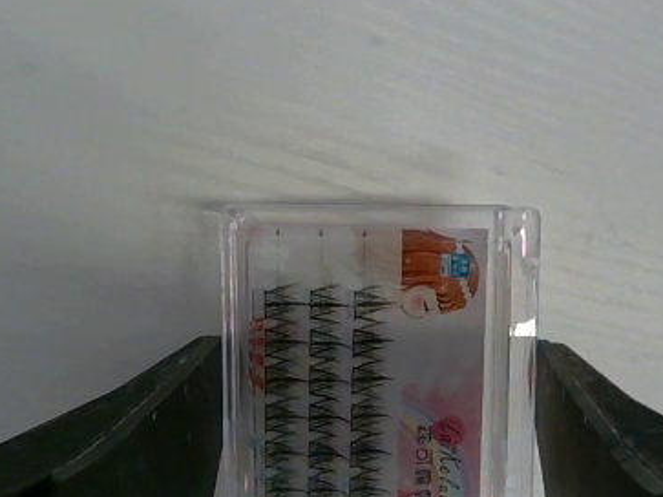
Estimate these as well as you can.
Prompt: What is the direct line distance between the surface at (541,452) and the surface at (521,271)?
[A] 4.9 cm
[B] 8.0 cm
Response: A

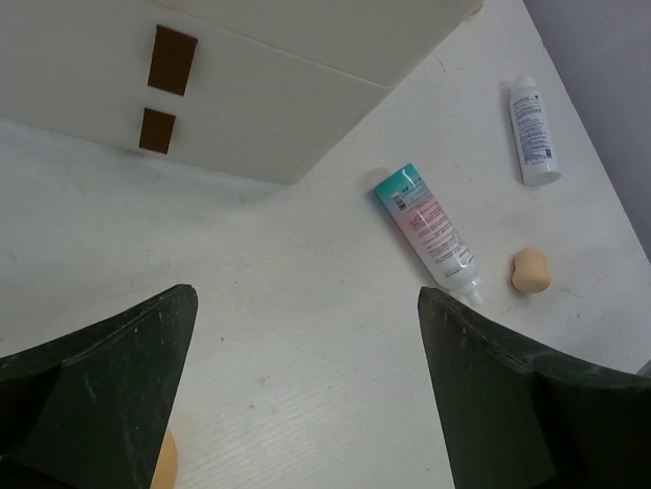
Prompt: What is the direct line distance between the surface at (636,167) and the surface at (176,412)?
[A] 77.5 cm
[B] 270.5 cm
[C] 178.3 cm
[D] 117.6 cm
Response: A

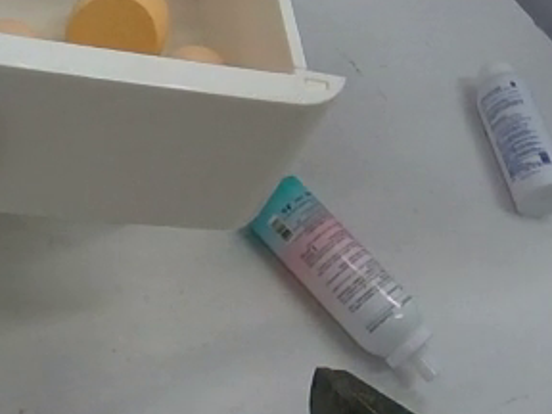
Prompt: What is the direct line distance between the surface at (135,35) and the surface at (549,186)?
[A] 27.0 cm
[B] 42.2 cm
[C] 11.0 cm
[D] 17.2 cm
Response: B

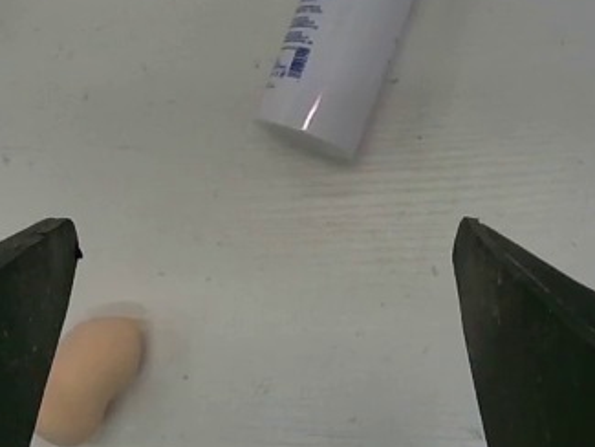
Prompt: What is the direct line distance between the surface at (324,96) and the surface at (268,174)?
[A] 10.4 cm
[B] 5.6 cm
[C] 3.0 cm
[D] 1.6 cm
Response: B

